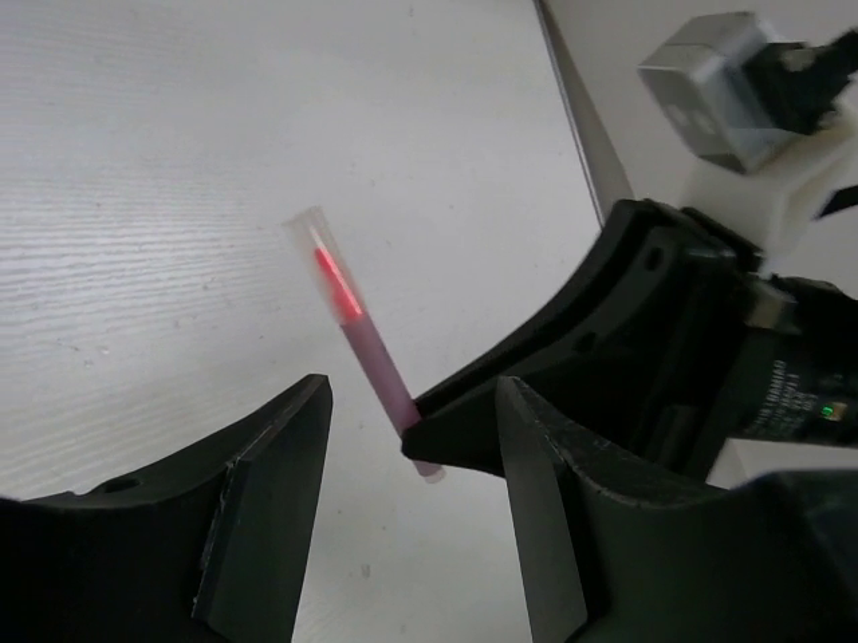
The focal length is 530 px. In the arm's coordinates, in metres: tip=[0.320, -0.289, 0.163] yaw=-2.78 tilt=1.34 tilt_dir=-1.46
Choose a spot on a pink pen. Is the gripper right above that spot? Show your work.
Pink pen: at (343, 314)
Where the gripper would land: (193, 438)
Gap right in the image ≈ -0.002 m
Gap up in the image ≈ 0.031 m
Image right, in the arm's axes = (cos(yaw), sin(yaw)) = (cos(-2.78), sin(-2.78)) = (-0.935, -0.354)
Image up, in the arm's axes = (-sin(yaw), cos(yaw)) = (0.354, -0.935)
Move = gap right · image right + gap up · image up = -0.002 · (-0.935, -0.354) + 0.031 · (0.354, -0.935) = (0.013, -0.028) m
Target = tip + move = (0.320, -0.289) + (0.013, -0.028) = (0.333, -0.317) m
Length of the move = √(0.013² + (-0.028)²) = 0.031 m
Lined up (within 0.02 m)? 0.031 ≥ 0.02, so no
